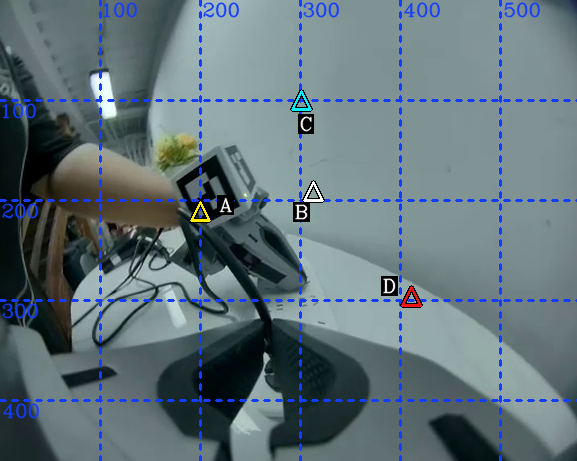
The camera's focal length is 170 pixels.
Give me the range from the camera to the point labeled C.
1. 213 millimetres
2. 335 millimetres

2

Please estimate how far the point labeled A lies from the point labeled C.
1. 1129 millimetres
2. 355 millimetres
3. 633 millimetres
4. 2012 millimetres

2

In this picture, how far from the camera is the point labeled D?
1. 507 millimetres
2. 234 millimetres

2

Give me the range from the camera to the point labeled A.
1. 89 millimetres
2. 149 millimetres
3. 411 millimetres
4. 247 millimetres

2

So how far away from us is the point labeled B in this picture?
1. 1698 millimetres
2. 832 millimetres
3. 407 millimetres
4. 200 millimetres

3

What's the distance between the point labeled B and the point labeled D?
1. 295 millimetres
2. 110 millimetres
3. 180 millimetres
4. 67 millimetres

1

